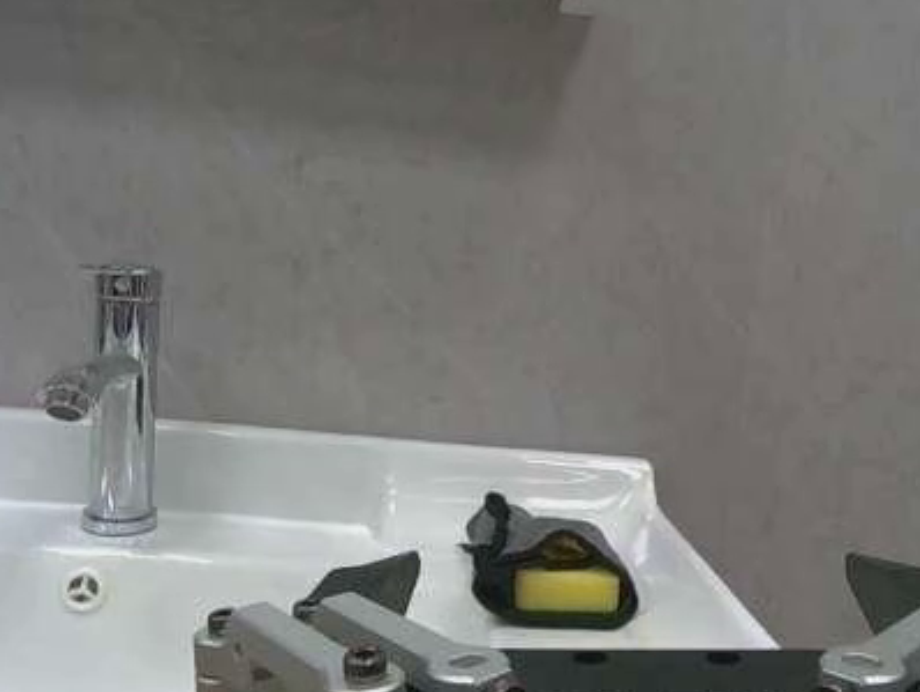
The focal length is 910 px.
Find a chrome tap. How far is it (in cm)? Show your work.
Location: (119, 399)
Edges: (98, 533), (101, 267)
Size in pixels = √((101 - 98)² + (533 - 267)²) = 266 px
Physical size ≈ 19.1 cm
Depth = focal length · physical size / size in pixels = 910 · 19.1 / 266 = 65.3 cm
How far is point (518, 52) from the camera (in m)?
0.725
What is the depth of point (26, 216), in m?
0.686
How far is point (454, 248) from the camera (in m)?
0.739
